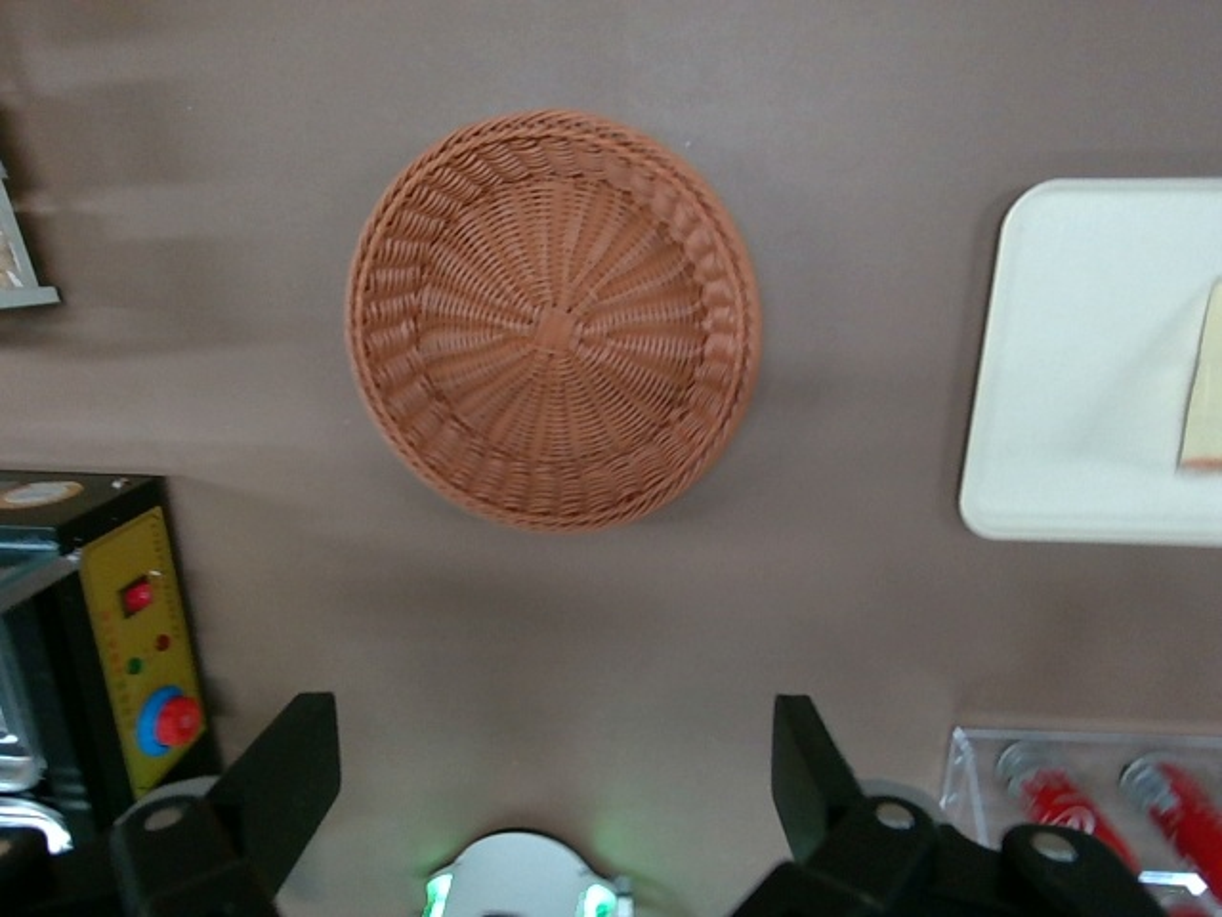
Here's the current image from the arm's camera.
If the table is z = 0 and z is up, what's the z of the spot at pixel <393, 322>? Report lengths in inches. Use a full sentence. The spot at pixel <393, 322> is 1.1 inches above the table.
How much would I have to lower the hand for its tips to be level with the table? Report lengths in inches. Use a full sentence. The fingertips are 17.1 inches off the table.
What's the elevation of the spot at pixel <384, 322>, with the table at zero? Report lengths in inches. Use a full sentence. Relative to the table, the height of the spot at pixel <384, 322> is 1.4 inches.
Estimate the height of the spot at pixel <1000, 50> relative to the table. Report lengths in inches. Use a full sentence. Measured up from the table, the spot at pixel <1000, 50> is at 0.0 inches.
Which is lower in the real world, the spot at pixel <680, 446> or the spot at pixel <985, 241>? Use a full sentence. Of the spot at pixel <680, 446> and the spot at pixel <985, 241>, the spot at pixel <985, 241> is lower.
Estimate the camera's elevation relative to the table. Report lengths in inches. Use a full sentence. The camera is 22.5 inches above the table.
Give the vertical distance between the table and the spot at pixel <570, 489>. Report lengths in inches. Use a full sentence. Measured up from the table, the spot at pixel <570, 489> is at 1.2 inches.
